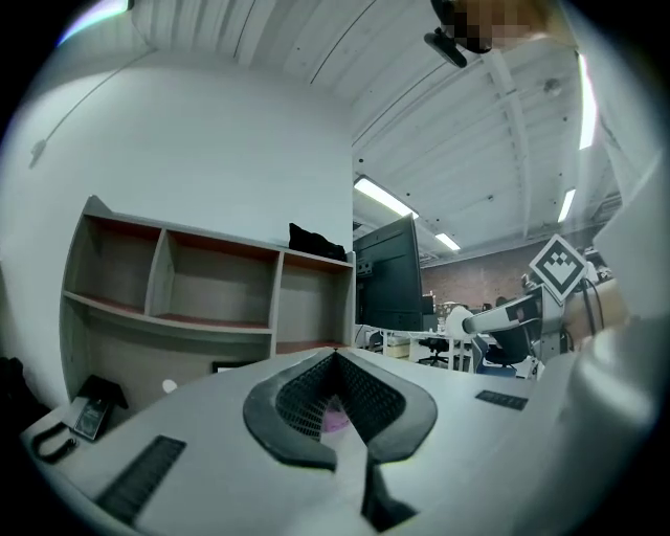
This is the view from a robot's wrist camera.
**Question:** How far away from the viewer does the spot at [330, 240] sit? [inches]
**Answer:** The depth is 27.0 in.

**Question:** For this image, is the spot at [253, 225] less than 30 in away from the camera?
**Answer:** yes

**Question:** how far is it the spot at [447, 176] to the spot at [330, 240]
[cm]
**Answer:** Around 232.7 cm.

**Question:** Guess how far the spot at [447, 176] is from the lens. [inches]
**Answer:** The camera is 70.4 in from the spot at [447, 176].

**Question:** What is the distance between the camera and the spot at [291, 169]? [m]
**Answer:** 0.641 m.

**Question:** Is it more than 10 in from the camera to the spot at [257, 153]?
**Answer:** yes

